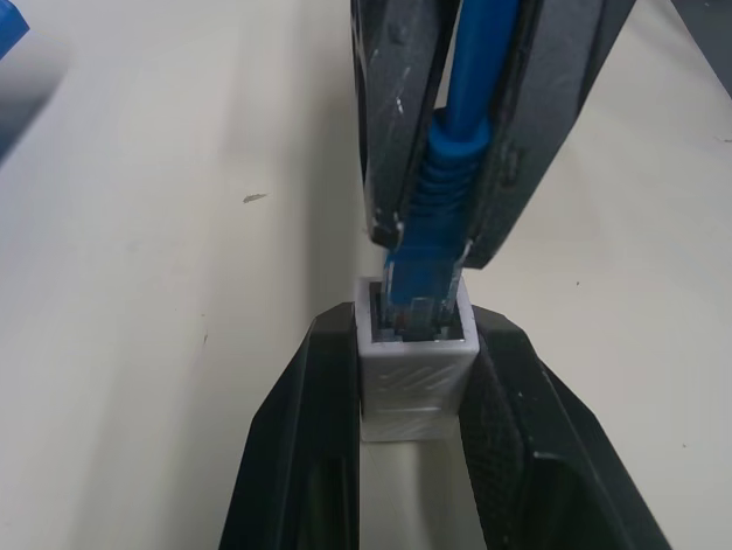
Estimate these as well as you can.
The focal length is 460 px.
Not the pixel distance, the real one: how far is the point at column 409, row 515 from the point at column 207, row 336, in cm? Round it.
6 cm
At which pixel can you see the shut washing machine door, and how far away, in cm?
Not in this picture
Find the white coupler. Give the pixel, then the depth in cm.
column 413, row 378, 8 cm
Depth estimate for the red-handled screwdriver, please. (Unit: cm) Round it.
Not in this picture
